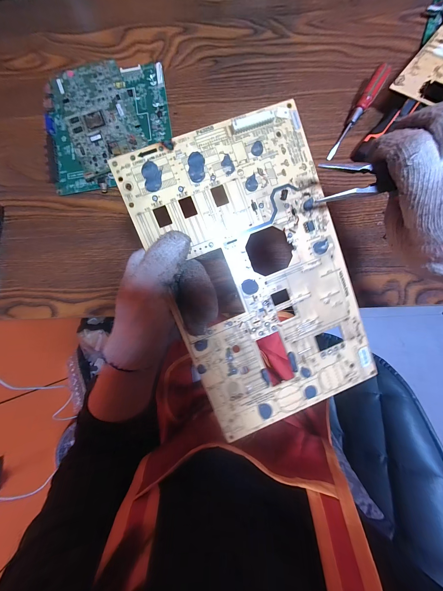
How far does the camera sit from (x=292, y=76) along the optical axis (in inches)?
13.22

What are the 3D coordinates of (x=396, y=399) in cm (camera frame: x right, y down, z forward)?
(36.5, 21.7, 45.4)

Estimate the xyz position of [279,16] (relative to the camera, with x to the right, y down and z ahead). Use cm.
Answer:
(9.2, -44.2, 34.6)

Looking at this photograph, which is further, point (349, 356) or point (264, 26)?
point (264, 26)

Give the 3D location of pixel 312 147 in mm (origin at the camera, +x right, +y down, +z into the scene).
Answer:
(137, -223, 328)

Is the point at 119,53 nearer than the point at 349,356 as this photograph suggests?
No

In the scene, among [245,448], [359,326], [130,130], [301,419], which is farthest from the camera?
[301,419]

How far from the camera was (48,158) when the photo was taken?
1.043 feet

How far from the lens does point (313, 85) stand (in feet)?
1.09

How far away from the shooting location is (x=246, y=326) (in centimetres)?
20.5

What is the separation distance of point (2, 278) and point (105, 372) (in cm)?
24.7

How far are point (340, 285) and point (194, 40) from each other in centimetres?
44.3

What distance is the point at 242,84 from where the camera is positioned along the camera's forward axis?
0.34 metres

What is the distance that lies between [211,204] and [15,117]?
394mm

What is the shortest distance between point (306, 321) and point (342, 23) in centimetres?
47.3

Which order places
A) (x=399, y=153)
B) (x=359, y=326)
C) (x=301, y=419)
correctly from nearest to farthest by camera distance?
1. (x=399, y=153)
2. (x=359, y=326)
3. (x=301, y=419)

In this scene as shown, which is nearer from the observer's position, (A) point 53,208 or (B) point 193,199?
(B) point 193,199

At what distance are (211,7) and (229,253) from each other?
45.4 centimetres

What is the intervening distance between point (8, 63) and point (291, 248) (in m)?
0.54

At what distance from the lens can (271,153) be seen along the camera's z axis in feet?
0.63

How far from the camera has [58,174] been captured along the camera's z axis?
32.0 cm

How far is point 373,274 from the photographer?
0.995ft

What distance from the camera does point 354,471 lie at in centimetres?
48.8
